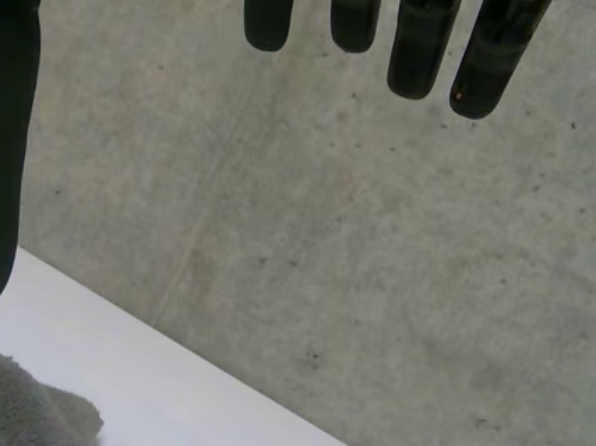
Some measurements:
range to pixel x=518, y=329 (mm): 636
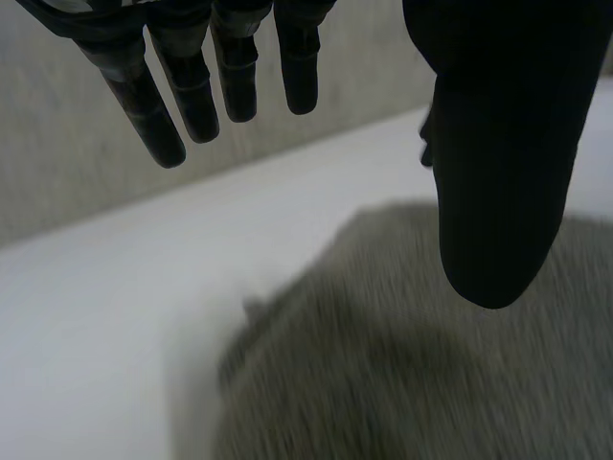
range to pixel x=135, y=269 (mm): 475
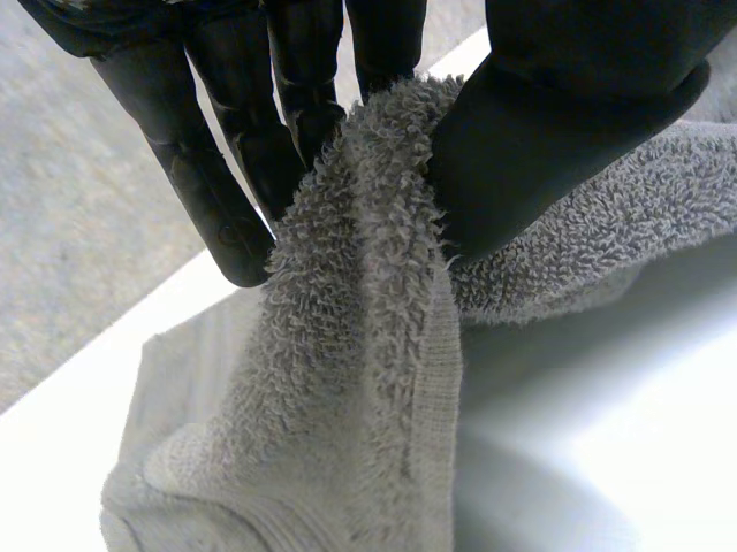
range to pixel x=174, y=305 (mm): 550
